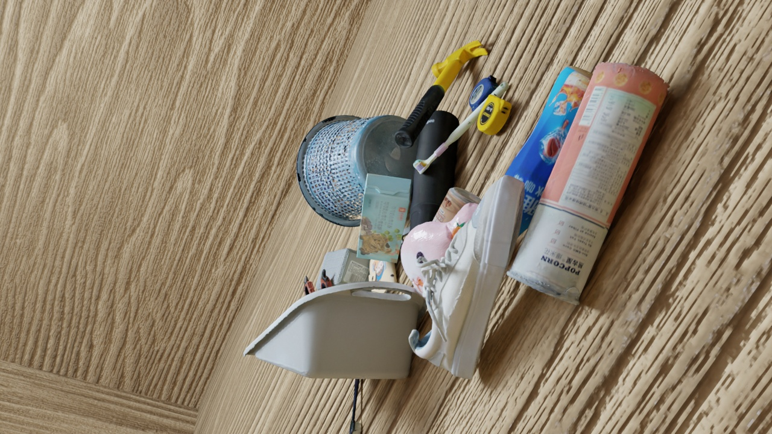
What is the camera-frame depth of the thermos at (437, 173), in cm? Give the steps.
Opposite edges: (441, 111), (428, 221)
True size parallel to the image plane: about 17.9 cm
Apparent size = sqrt((441 - 428)^2 + (221 - 111)^2) = 111 px
Focal length: about 550 px
Distance = focal length * true size / apparent size = 550 * 17.9 / 111 = 88.7 cm
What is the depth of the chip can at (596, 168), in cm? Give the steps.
Opposite edges: (636, 67), (541, 292)
True size parallel to the image plane: about 22.8 cm
Apparent size = sqrt((636 - 541)^2 + (292 - 67)^2) = 244 px
Distance = focal length * true size / apparent size = 550 * 22.8 / 244 = 51.4 cm
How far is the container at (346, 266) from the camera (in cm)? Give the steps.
Opposite edges: (318, 273), (369, 264)
True size parallel to the image plane: about 10.6 cm
Apparent size = sqrt((369 - 318)^2 + (273 - 264)^2) = 52 px
Distance = focal length * true size / apparent size = 550 * 10.6 / 52 = 112.1 cm
